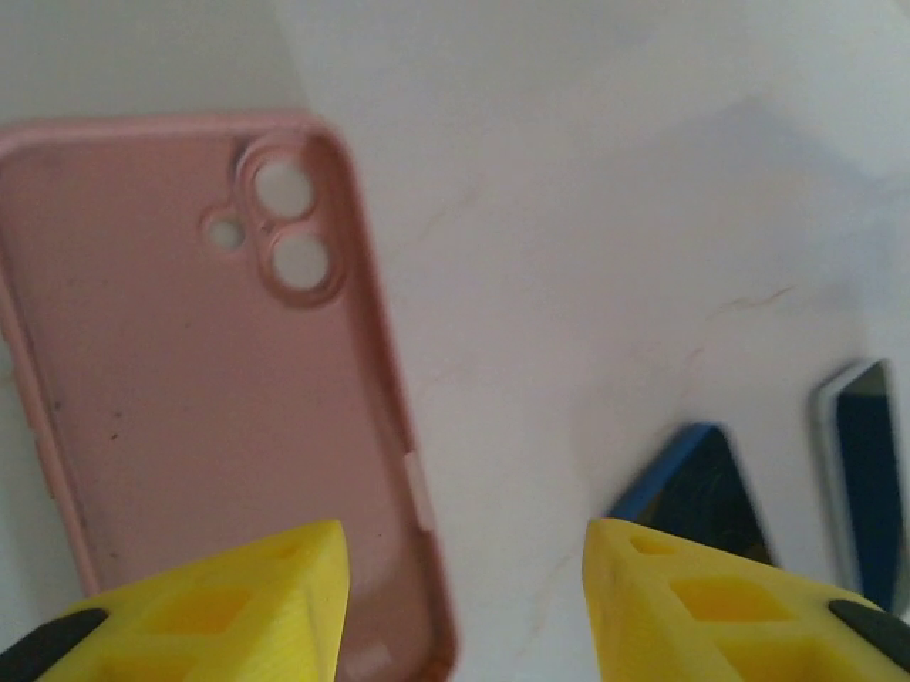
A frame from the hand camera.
Operator: If we cropped this photo down to only its left half, would the phone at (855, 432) still be in it?
Robot: No.
Operator: The phone would vanish from the frame earliest under a pan in which direction, left or right?
Robot: Left.
Operator: Does moving the pink case at (216, 408) to the image centre require increasing its x-coordinate?
Robot: Yes.
